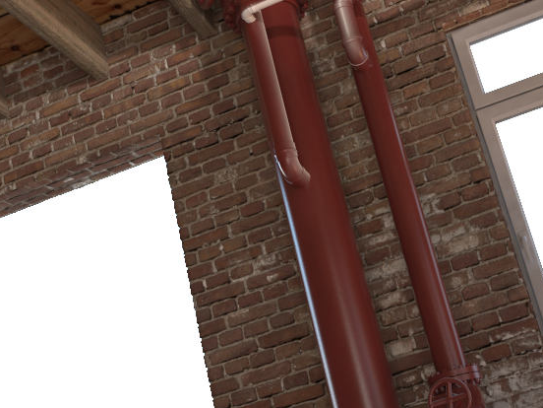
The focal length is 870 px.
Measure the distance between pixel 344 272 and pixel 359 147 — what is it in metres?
0.68

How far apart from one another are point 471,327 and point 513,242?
41 cm

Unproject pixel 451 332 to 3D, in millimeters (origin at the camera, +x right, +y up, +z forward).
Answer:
(678, -483, 3203)

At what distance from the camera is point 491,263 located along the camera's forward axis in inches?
136

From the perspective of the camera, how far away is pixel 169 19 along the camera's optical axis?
4.37 metres

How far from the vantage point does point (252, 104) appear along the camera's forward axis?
4068 mm

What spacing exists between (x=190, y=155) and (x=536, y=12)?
1.69m

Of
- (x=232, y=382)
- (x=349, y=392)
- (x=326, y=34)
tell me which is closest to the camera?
(x=349, y=392)

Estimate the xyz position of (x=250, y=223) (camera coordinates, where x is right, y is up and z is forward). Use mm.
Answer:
(-90, -87, 3904)

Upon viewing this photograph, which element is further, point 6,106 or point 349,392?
point 6,106

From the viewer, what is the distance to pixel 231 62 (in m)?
4.17

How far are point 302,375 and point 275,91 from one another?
118 centimetres

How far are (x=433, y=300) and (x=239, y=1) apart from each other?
1480 mm

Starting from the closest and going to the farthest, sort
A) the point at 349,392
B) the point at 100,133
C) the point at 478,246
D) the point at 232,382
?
1. the point at 349,392
2. the point at 478,246
3. the point at 232,382
4. the point at 100,133

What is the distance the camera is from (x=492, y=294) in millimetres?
3411

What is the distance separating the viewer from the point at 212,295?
12.7 feet

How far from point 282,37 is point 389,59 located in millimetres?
489

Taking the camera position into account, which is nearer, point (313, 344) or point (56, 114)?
point (313, 344)

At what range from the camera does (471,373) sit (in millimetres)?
3108

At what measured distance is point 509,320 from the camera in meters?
3.36

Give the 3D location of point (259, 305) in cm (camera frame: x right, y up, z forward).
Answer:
(-5, -44, 379)

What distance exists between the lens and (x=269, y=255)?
12.6 ft

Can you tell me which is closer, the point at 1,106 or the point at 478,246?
the point at 478,246
